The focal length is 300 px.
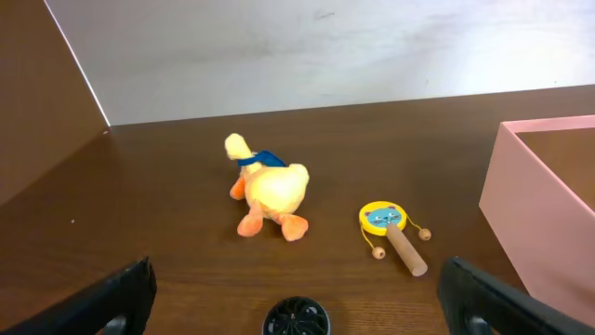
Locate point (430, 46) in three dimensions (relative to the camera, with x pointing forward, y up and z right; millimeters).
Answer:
(539, 218, 237)

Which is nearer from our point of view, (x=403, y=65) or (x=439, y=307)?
(x=439, y=307)

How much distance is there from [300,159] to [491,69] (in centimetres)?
39.5

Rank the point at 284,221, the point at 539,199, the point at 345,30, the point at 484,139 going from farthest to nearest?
the point at 345,30 → the point at 484,139 → the point at 284,221 → the point at 539,199

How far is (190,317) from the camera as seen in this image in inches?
10.71

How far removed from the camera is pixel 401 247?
0.288 m

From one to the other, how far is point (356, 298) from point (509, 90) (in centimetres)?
52.6

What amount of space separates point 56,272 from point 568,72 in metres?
0.835

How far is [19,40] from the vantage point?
523 mm

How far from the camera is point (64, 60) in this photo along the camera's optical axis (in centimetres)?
60.5

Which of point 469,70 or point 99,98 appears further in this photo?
point 99,98

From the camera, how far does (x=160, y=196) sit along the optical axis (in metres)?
0.439

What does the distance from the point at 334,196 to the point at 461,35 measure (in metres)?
0.385

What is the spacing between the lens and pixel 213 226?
36.9 centimetres

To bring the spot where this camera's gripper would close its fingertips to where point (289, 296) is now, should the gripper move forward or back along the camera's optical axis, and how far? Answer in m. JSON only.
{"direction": "forward", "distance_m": 0.182}

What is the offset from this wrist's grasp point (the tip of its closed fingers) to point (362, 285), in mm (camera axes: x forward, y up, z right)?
(180, -73, 59)

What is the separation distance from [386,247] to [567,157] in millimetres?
190

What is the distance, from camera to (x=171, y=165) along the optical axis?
1.674ft

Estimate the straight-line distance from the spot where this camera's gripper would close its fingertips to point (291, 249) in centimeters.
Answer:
23.3

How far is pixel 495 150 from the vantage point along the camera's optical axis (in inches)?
11.48

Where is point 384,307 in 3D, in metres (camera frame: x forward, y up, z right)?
(0.255, -0.118, 0.073)

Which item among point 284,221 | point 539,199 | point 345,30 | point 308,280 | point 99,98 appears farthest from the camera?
point 99,98

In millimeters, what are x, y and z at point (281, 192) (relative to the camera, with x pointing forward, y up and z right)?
(335, -26, -20)

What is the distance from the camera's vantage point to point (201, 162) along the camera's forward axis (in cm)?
50.5

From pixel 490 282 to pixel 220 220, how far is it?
1.116 feet

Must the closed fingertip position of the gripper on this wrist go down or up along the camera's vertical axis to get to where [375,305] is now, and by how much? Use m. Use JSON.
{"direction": "down", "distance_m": 0.084}

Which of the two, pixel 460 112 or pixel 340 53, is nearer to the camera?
pixel 460 112
